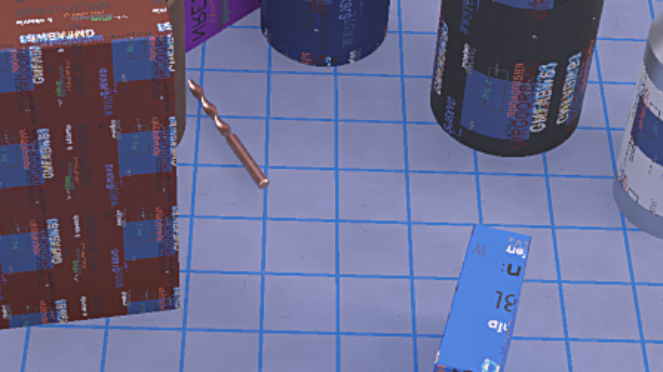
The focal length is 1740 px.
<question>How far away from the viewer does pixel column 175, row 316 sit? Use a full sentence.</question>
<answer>The range from the camera to pixel column 175, row 316 is 83.1 centimeters.</answer>
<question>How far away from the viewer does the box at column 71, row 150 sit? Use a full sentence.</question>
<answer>The range from the camera to the box at column 71, row 150 is 74.4 centimeters.</answer>
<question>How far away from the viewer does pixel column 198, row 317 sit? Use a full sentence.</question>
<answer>The range from the camera to pixel column 198, row 317 is 83.1 centimeters.</answer>
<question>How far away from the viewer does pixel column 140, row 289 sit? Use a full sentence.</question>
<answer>The range from the camera to pixel column 140, row 289 is 81.7 centimeters.</answer>
